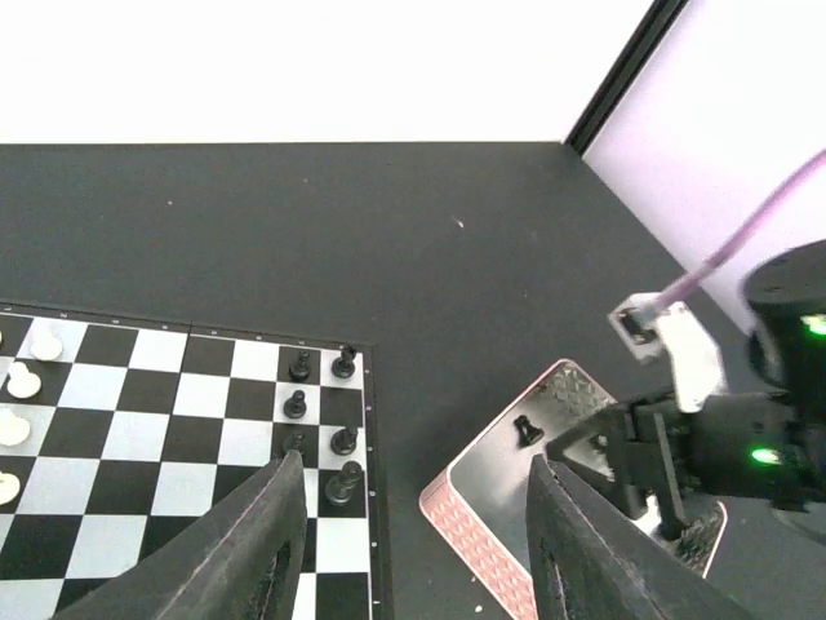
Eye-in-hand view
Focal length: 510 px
**Fingertips to the pawn at pixel (x=23, y=384): how far?
A. 16.4 cm B. 8.7 cm C. 30.9 cm**
C.

**Fingertips to the small black-and-silver checked board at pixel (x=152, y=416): how far?
A. 61.2 cm B. 134.3 cm C. 27.9 cm**
C.

